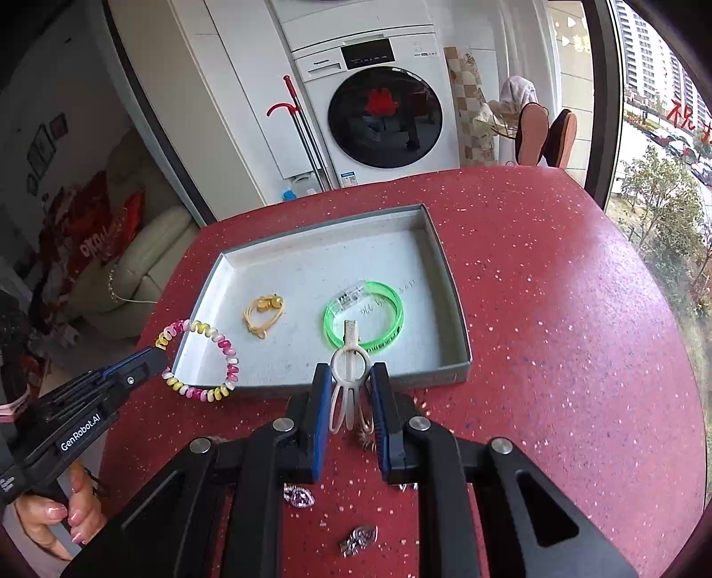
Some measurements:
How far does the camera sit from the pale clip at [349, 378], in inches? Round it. 5
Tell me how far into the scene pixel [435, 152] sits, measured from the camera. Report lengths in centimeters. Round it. 111
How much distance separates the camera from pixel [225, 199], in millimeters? 1032
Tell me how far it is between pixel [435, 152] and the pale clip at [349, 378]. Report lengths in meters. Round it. 1.30
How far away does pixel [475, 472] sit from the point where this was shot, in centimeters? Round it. 6
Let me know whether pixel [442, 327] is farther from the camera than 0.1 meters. yes
